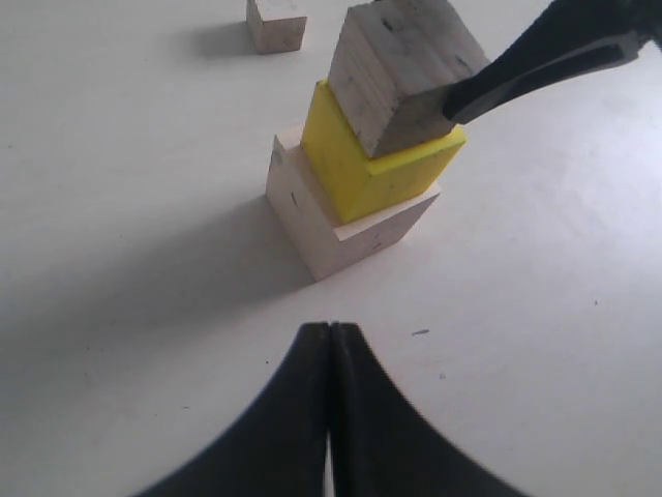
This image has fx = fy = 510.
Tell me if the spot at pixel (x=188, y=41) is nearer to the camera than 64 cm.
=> yep
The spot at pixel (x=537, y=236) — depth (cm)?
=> 41.6 cm
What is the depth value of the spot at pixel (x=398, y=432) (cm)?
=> 7.4 cm
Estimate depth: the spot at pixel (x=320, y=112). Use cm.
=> 26.8 cm
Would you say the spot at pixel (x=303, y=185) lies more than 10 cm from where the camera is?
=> yep
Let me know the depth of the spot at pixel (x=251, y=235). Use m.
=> 0.372 m
